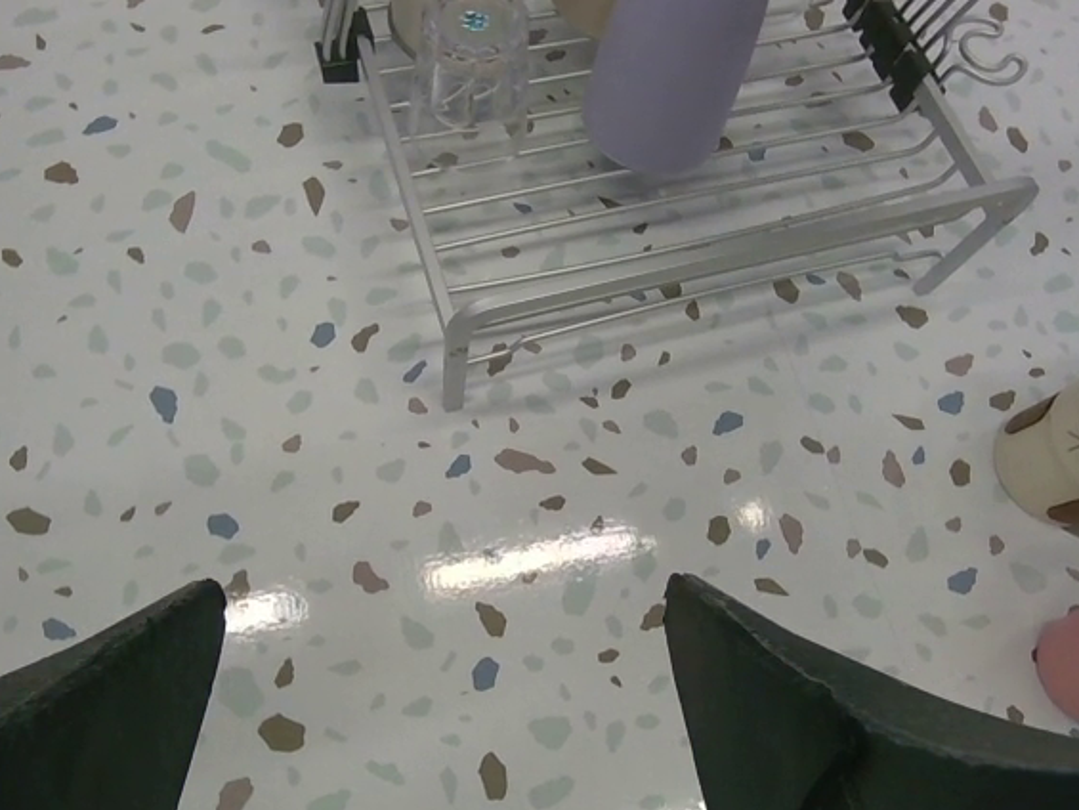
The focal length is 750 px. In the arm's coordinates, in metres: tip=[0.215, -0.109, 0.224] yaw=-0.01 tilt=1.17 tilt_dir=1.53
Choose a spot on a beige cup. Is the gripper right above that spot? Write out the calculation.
Beige cup: pixel (1041, 440)
Going straight down, the gripper lands at: (438, 664)
Gap right in the picture ~ 0.303 m
Gap up in the picture ~ 0.106 m
Picture right, in the arm's axes = (cos(yaw), sin(yaw)) = (cos(-0.01), sin(-0.01)) = (1.000, -0.010)
Picture up, in the arm's axes = (-sin(yaw), cos(yaw)) = (0.010, 1.000)
Move = gap right * picture right + gap up * picture up = 0.303 * (1.000, -0.010) + 0.106 * (0.010, 1.000) = (0.304, 0.103) m
Goal = tip + move = (0.215, -0.109) + (0.304, 0.103) = (0.519, -0.006) m
Length of the move = sqrt(0.304**2 + 0.103**2) = 0.321 m
Lined up (within 0.02 m)? 0.321 >= 0.02, so no
